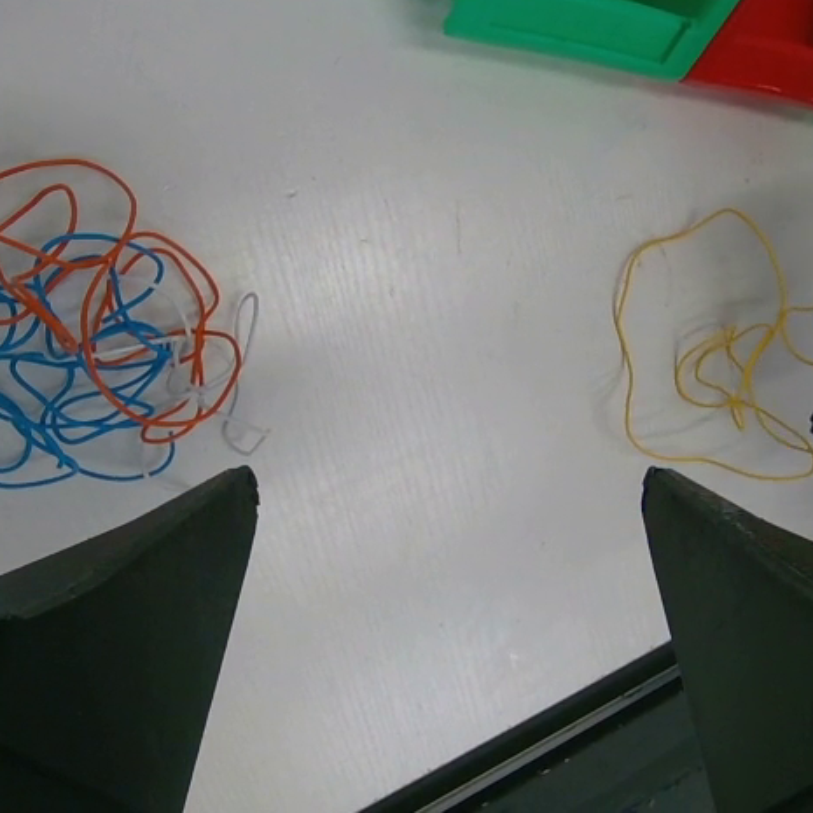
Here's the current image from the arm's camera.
Is the red bin at (803, 48) leftward or rightward of the gripper? I'm going with right.
Is the green bin at (647, 25) leftward or rightward of the gripper? I'm going with right.
How far in front of the tool tip does the green bin at (647, 25) sit along the gripper's axis, ignoring sideways offset? Something like 9.0 in.
Can you tell how far the red bin at (803, 48) is from the camera? The red bin at (803, 48) sits about 12.8 in away.
